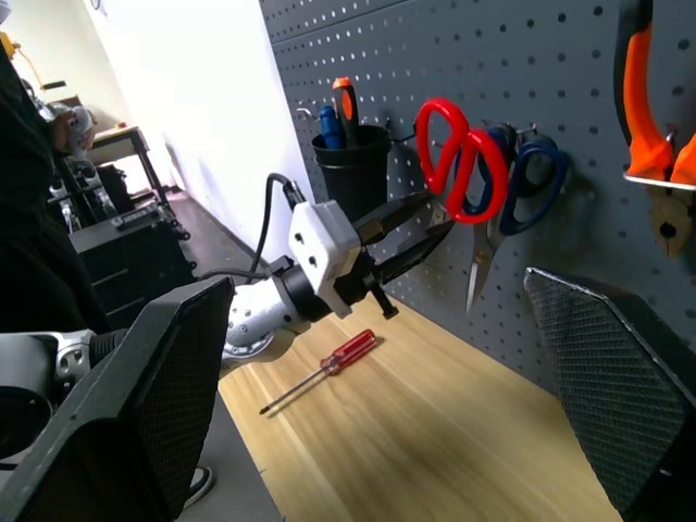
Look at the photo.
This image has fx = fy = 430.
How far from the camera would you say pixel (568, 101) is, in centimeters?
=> roughly 30.5cm
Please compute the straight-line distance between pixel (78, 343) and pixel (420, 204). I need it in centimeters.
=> roughly 29.5cm
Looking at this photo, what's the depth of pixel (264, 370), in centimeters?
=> roughly 61.0cm
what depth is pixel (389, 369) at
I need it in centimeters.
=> roughly 54.7cm
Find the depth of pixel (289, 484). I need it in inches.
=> roughly 17.3in
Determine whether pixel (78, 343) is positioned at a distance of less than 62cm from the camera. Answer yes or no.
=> yes
